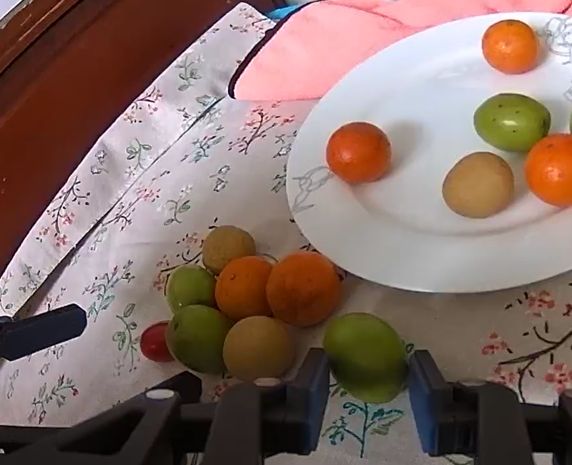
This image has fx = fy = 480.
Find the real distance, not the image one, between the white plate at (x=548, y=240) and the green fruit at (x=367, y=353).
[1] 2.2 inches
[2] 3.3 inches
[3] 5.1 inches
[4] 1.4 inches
2
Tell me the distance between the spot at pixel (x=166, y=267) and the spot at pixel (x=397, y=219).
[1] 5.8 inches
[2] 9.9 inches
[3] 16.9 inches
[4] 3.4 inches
1
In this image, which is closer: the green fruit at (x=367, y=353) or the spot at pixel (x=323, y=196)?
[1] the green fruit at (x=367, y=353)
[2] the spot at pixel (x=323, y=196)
1
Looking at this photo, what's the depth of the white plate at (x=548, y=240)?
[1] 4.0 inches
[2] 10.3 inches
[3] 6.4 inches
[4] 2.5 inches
3
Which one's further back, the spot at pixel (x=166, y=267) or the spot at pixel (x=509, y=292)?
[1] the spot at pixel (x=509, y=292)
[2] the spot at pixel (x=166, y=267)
2
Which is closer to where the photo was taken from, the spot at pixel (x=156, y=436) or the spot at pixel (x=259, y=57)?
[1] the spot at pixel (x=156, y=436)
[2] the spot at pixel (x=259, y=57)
1
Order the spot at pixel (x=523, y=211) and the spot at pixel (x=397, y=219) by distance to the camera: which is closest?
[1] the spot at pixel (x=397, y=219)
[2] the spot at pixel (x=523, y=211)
2
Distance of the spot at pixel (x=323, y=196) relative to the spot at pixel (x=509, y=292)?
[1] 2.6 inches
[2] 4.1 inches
2
